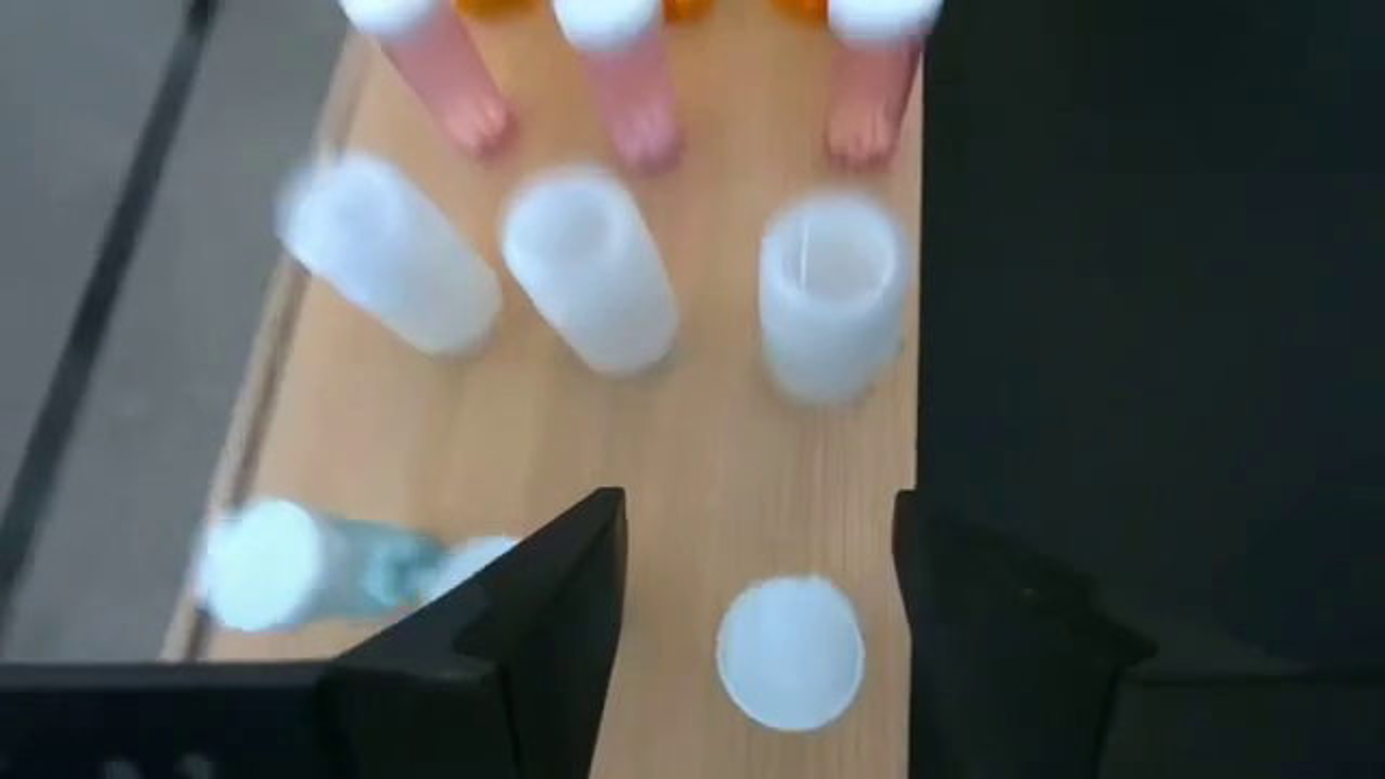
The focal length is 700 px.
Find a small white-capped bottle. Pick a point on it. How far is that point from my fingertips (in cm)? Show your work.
Where the fingertips would meet: at (763, 519), depth ≈ 11.0 cm
Small white-capped bottle: at (368, 234), depth ≈ 15.2 cm
Ahead = object depth - fingertip depth = 15.2 - 11.0 = 4.2 cm
Right of the fingertips ≈ -8.2 cm
Down from the fingertips ≈ -5.4 cm
Total distance = √(ahead² + right² + down²) = √(4.2² + (-8.2)² + (-5.4)²) = 10.7 cm
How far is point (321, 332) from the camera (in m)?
0.209
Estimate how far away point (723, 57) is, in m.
0.219
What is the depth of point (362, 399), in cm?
20.1
